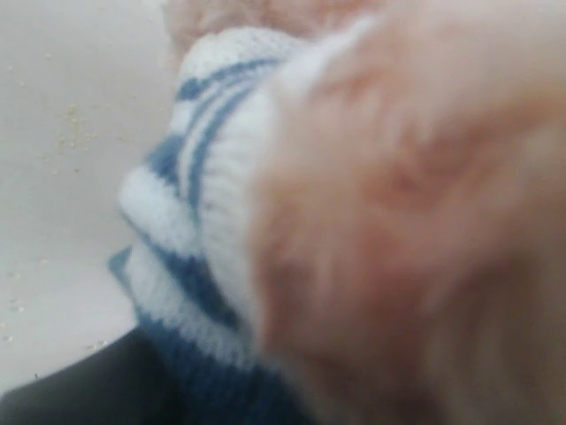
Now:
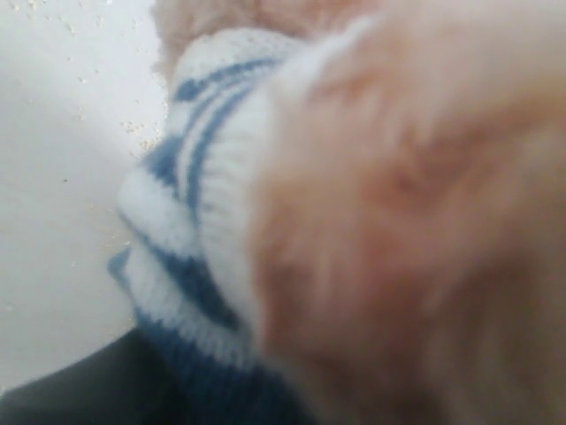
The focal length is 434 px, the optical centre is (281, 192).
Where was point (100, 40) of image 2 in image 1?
out of view
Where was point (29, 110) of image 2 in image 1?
[149, 29]
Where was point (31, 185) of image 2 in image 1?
[150, 101]
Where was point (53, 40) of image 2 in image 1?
out of view
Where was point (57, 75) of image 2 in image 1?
out of view
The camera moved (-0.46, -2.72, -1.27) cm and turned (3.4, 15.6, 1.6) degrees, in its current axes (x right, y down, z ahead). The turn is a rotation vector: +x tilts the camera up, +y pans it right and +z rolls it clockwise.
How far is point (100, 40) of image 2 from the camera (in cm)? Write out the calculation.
In image 1: out of view, so can't triangulate
Depth by eye ≈ 25.9 cm
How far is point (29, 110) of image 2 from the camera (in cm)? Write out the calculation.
In image 1: (149, 29)
Lens distortion: small
Corrected for the turn = (149, 29) rotated by (-3.4, -15.6, -1.6) degrees = (4, 44)
Disparity in y = 44 − 110 = -66 px
Pixels from centre = 44 − 192 = -148 px
Depth = (focal length × move down − pixels from centre × move ahead) ÷ disparity = (434 × (-2.72) − (-148) × (-1.27)) ÷ (-66) = (-1180.48 − 187.96) ÷ (-66) = -1368.44 ÷ (-66) = 20.7 cm
